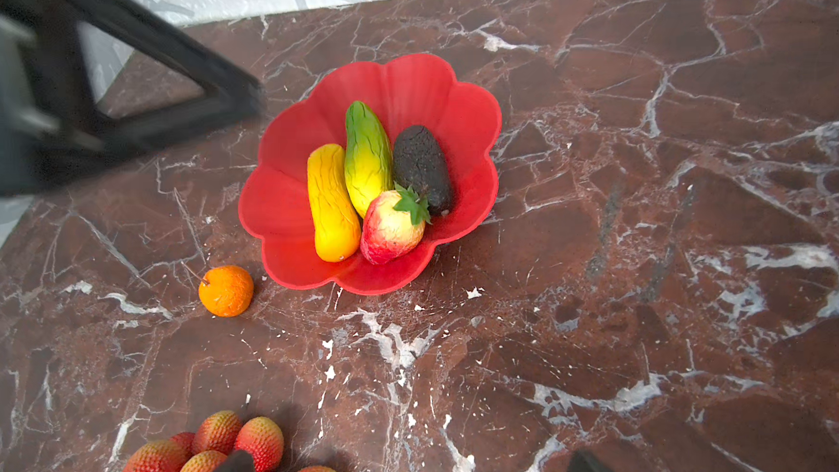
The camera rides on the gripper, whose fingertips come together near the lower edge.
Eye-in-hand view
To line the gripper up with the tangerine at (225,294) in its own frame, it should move 16.8cm left and 6.3cm down.
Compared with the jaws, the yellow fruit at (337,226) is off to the left.
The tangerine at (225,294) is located 27.5cm from the end effector's fingertips.
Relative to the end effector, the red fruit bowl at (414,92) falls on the right.
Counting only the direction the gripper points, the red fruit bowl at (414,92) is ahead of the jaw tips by 32.7cm.
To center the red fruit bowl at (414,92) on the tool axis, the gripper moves 1.2cm right and 9.7cm up.
